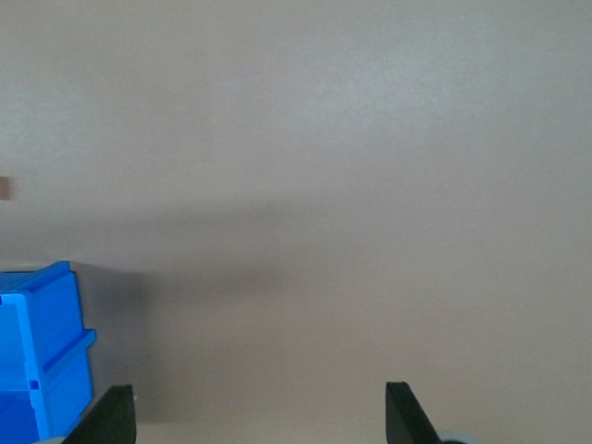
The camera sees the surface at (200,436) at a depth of 711 mm.
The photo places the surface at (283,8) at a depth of 576 mm.
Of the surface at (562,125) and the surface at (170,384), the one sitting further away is the surface at (170,384).
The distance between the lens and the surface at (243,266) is 649 mm.
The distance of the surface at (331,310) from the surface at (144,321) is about 300 mm.
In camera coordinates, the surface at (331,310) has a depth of 656 mm.
